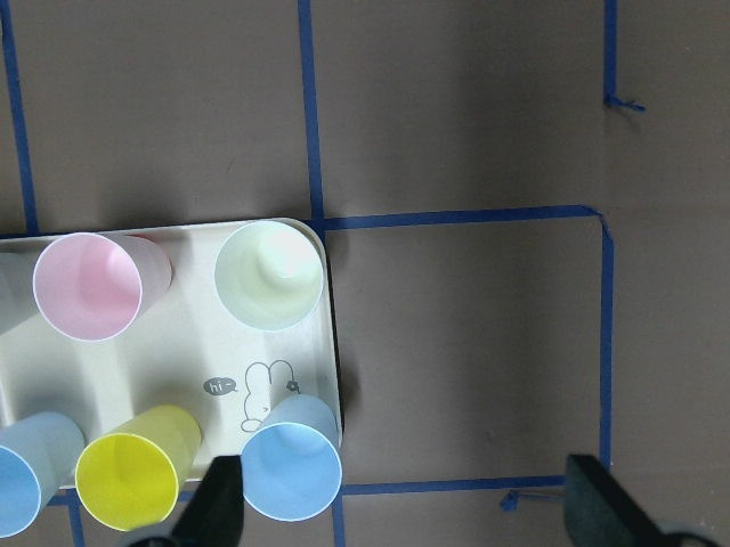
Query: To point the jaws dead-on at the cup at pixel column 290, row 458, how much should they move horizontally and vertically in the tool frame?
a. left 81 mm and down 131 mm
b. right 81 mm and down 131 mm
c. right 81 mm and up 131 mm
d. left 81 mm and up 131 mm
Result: a
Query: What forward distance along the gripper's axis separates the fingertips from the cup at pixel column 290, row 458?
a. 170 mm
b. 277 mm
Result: b
